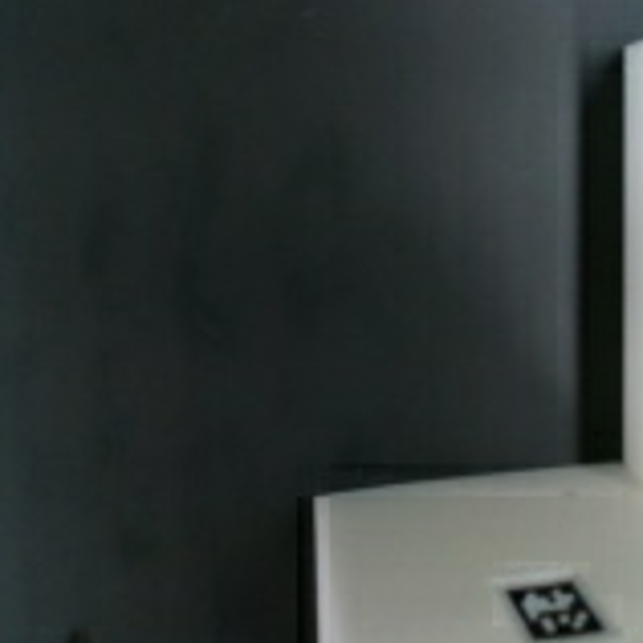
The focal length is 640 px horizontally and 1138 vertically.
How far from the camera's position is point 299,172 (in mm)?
231

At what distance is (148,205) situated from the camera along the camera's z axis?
22.8 cm

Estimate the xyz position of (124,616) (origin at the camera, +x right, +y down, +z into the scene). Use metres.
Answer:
(-0.072, 0.061, 0.237)

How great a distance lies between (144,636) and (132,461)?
0.123ft

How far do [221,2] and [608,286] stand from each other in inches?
6.10

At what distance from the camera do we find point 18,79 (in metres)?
0.22

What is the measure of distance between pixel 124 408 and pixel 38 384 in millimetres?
29

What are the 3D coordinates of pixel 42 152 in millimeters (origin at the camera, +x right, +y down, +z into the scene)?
(-95, -32, 223)

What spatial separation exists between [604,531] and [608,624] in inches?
1.67

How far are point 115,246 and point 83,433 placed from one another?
0.04 m

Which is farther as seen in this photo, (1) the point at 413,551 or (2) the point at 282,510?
(2) the point at 282,510

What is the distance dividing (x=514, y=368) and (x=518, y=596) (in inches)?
2.88

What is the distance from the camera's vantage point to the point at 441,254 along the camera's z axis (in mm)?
238

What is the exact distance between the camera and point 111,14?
22.2 centimetres

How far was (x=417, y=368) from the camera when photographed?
0.24 metres

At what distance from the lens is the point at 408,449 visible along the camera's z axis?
242 millimetres

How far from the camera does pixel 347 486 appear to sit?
0.24 m

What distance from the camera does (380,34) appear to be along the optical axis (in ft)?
0.76

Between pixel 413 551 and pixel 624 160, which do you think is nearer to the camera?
pixel 413 551

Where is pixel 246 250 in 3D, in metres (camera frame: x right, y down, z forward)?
(-0.027, -0.014, 0.232)

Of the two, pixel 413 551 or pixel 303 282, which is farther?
pixel 303 282
